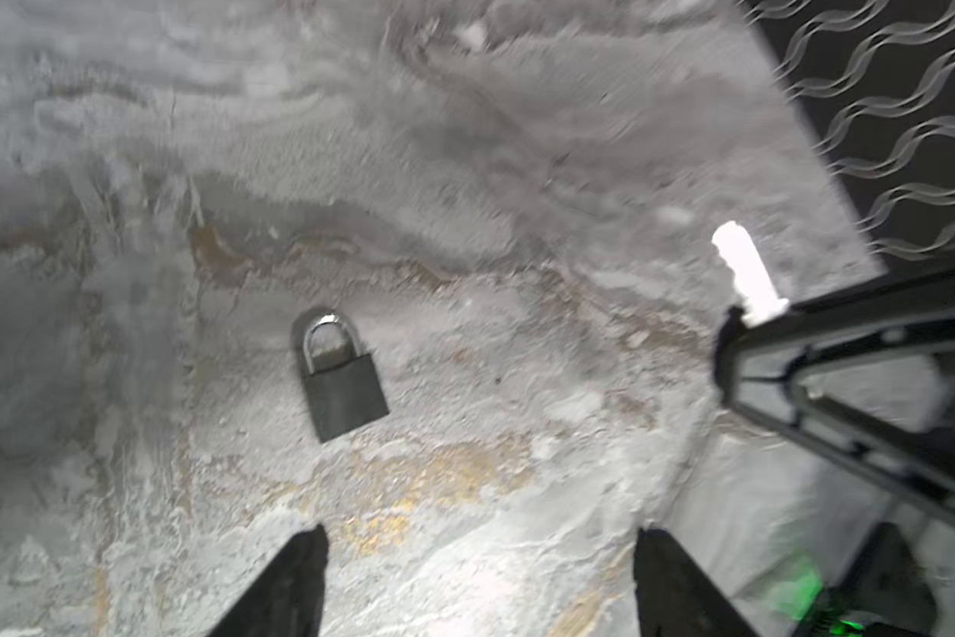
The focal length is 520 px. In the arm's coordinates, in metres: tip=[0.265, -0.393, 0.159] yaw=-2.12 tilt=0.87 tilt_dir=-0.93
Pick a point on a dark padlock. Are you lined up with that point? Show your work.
Dark padlock: at (345, 393)
Going straight down, the gripper lands at: (338, 504)
Gap right in the picture ≈ -0.002 m
Gap up in the picture ≈ 0.043 m
Picture right, in the arm's axes = (cos(yaw), sin(yaw)) = (cos(-2.12), sin(-2.12)) = (-0.522, -0.853)
Picture up, in the arm's axes = (-sin(yaw), cos(yaw)) = (0.853, -0.522)
Move = gap right × picture right + gap up × picture up = -0.002 × (-0.522, -0.853) + 0.043 × (0.853, -0.522) = (0.038, -0.021) m
Goal = tip + move = (0.265, -0.393) + (0.038, -0.021) = (0.303, -0.414) m
Length of the move = √(0.038² + (-0.021)²) = 0.043 m
Lined up (within 0.02 m)? 0.043 ≥ 0.02, so no
